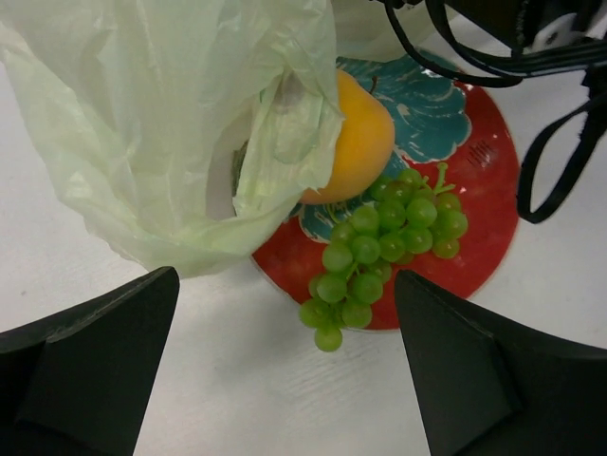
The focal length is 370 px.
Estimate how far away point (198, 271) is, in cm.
17.9
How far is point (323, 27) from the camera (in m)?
0.149
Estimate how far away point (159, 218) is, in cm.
17.1
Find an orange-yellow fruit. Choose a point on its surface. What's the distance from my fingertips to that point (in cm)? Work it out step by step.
Where the fingertips would meet: pixel (286, 276), depth ~ 14.9 cm
Orange-yellow fruit: pixel (365, 142), depth ~ 21.0 cm
Forward = object depth - fingertip depth = 21.0 - 14.9 = 6.1 cm
Right of the fingertips ~ 4.3 cm
Down from the fingertips ~ -6.8 cm
Total distance = sqrt(forward**2 + right**2 + down**2) = sqrt(6.1**2 + 4.3**2 + (-6.8)**2) = 10.1 cm
